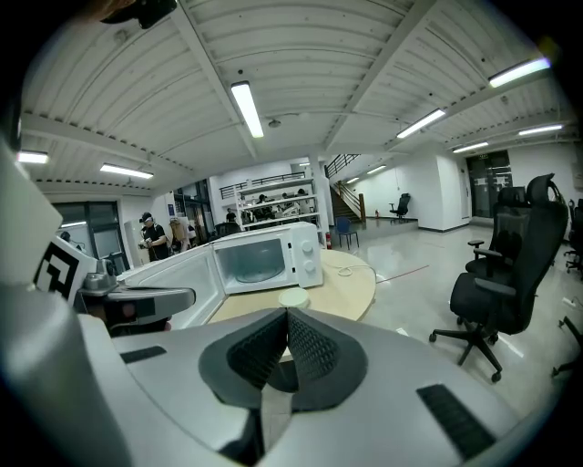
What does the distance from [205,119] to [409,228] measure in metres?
6.305

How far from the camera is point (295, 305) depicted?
0.409 meters

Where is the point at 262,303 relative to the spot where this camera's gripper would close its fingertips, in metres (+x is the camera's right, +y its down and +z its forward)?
(-0.095, 0.201, 0.414)

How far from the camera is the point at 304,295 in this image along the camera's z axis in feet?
1.466

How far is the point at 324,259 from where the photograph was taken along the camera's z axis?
34.65 inches

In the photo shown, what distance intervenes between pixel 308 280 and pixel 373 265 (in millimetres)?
2297

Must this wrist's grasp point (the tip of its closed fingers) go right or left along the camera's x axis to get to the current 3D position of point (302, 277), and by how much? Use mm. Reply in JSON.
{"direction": "right", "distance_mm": 66}

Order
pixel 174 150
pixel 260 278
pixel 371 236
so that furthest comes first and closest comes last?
pixel 371 236, pixel 174 150, pixel 260 278

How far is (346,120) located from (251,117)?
185.8 centimetres

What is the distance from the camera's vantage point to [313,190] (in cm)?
367.2

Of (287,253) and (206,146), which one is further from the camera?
(206,146)

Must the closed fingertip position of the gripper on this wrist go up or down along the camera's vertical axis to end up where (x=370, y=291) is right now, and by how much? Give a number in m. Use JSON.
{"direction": "down", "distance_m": 0.143}

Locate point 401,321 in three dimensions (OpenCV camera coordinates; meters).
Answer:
(1.093, 0.795, 1.004)

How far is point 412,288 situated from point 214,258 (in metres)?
2.158

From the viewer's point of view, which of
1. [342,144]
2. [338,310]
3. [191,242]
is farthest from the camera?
[191,242]

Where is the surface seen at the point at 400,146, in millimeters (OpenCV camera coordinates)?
(3571, -2970, 3212)

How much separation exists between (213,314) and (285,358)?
1.146ft

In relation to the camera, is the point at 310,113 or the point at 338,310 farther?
the point at 310,113

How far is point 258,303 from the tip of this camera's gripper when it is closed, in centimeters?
47.7

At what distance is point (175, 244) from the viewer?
4.250m

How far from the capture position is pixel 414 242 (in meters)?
2.892

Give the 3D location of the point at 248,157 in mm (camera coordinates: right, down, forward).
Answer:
(-1126, -2300, 3476)

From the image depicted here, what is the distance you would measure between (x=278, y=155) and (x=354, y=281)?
3915mm

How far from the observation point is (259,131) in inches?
77.65

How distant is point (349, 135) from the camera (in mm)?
2977

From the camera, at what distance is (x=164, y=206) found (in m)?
4.126

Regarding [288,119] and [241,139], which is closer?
[288,119]
